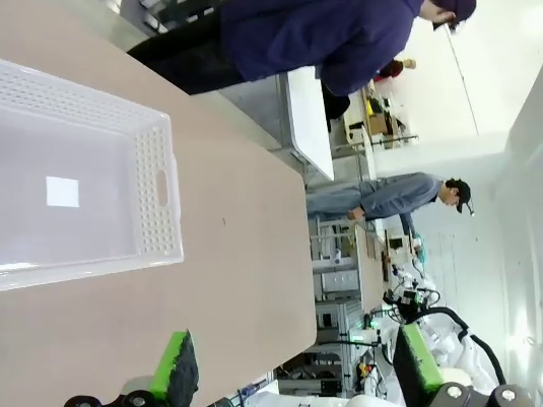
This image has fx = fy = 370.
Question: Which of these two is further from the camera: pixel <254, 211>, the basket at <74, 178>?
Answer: Pixel <254, 211>

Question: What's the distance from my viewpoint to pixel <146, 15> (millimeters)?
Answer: 1874 millimeters

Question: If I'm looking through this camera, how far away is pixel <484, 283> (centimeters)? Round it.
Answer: 391 centimeters

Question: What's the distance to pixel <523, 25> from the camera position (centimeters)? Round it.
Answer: 313 centimeters

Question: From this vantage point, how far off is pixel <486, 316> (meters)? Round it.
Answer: 3.83 meters

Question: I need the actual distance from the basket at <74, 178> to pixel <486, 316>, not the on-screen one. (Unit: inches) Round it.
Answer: 185 inches

